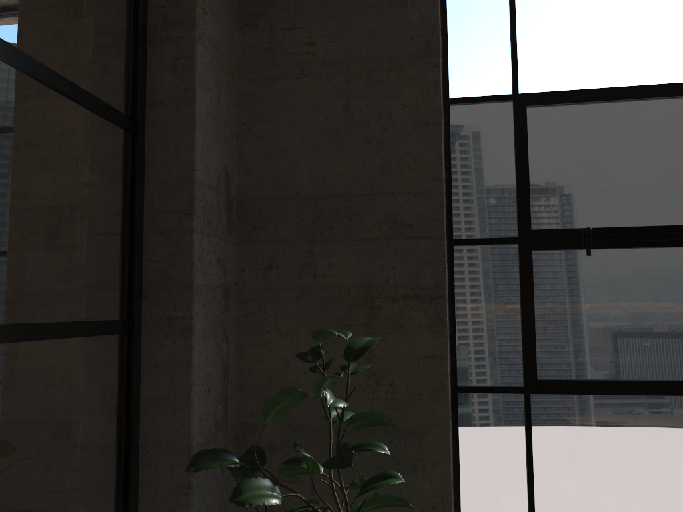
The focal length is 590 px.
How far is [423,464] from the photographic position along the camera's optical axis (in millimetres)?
2428

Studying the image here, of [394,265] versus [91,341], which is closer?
[91,341]

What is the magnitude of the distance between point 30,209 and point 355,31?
63.1 inches

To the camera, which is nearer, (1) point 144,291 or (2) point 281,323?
(1) point 144,291

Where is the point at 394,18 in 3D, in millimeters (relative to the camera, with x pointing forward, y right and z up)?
(2613, 234, 1050)

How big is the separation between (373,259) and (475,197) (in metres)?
0.52

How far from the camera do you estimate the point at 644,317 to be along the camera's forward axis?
240cm

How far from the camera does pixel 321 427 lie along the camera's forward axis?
8.23 ft

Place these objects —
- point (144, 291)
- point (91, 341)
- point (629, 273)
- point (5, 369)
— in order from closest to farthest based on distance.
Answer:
point (5, 369), point (91, 341), point (144, 291), point (629, 273)

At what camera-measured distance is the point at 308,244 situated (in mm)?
2589

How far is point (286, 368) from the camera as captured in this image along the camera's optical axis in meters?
2.56

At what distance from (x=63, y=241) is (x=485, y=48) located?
6.23 ft

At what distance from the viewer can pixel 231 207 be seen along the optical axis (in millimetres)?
2603

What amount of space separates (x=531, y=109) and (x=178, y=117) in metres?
1.48

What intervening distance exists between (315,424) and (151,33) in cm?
172

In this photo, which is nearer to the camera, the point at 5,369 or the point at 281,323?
the point at 5,369

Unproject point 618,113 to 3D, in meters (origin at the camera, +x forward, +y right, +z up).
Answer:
(2.49, 1.17, 0.60)

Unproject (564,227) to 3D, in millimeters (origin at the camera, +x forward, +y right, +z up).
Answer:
(2486, 938, 122)

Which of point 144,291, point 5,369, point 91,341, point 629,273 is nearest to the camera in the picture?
point 5,369

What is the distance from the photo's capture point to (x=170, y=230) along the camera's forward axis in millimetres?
2232

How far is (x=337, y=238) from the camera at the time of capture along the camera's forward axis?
2569 mm

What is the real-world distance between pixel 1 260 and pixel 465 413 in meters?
1.81

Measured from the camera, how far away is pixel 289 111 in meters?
2.66
